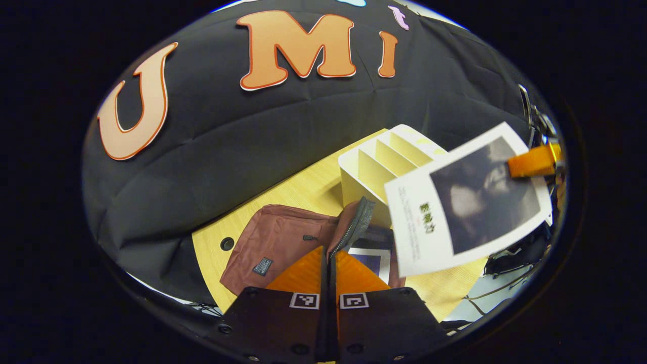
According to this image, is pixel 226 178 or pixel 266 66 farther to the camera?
pixel 226 178

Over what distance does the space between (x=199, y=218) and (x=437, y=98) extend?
151.9cm

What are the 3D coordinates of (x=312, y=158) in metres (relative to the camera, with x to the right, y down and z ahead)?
(-0.035, -0.109, 0.608)

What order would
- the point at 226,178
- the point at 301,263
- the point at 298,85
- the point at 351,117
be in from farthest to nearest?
the point at 351,117 → the point at 226,178 → the point at 298,85 → the point at 301,263

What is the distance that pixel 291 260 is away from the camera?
0.318m

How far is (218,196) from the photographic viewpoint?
430 mm

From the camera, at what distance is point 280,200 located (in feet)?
1.767

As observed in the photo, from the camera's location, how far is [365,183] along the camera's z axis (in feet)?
1.543

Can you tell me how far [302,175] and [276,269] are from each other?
409 millimetres

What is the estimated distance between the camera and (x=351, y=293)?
2.78 inches

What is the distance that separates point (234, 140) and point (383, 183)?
412mm

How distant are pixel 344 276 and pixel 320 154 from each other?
567mm

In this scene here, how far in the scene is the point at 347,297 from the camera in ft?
0.207

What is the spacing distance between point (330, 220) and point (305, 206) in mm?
156

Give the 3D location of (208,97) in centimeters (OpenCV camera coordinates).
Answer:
(-24.8, -21.5, 23.7)

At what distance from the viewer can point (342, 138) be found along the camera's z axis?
2.090ft

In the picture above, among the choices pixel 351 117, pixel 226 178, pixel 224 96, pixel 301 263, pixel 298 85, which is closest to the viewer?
pixel 301 263

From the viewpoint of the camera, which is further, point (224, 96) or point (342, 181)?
point (342, 181)

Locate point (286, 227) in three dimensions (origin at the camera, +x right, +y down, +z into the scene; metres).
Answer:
(-0.083, 0.116, 0.359)

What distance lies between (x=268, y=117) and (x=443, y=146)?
134.7 centimetres

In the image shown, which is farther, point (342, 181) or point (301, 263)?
point (342, 181)

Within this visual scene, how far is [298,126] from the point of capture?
18.27 inches

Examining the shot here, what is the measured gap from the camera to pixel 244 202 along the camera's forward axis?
534mm
